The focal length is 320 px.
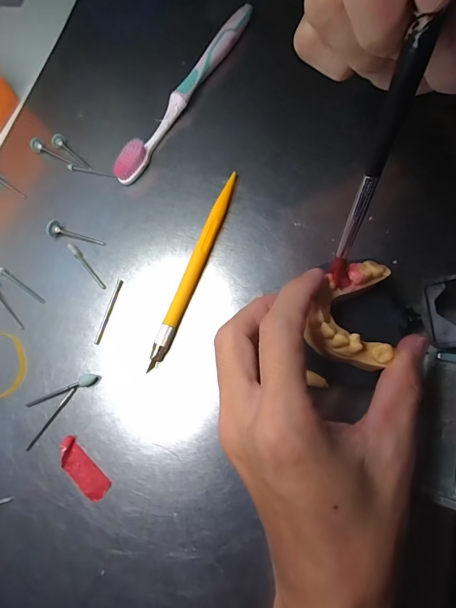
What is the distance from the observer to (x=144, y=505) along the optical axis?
0.585 ft

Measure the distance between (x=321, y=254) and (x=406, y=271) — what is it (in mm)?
52

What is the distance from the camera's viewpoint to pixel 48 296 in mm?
220

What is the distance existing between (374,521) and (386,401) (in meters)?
0.044

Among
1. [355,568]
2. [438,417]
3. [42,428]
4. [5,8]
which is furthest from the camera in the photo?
[5,8]

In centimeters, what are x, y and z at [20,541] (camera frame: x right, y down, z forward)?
(-11.5, 13.2, 18.3)

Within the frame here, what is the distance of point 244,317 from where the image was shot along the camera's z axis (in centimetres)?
15.9

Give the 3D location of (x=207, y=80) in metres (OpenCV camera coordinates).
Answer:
(-0.016, -0.178, 0.253)

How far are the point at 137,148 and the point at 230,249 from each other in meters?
0.099

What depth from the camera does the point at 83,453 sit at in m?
0.190

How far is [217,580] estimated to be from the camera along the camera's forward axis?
16.8 cm

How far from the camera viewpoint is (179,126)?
247 millimetres

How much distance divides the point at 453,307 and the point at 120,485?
0.219 m

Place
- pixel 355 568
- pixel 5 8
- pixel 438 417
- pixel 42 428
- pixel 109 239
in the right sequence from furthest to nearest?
pixel 5 8
pixel 109 239
pixel 42 428
pixel 438 417
pixel 355 568

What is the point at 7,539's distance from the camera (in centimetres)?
18.4

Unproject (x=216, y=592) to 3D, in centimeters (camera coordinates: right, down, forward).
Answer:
(-0.6, 14.6, 16.7)

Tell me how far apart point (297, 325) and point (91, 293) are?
151 mm

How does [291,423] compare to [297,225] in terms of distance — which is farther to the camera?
[297,225]

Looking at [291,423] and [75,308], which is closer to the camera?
[291,423]

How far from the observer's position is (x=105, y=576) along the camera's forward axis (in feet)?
0.563

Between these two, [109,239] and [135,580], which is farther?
[109,239]

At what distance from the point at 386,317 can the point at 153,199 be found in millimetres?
172

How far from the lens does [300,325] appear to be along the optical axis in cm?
12.5
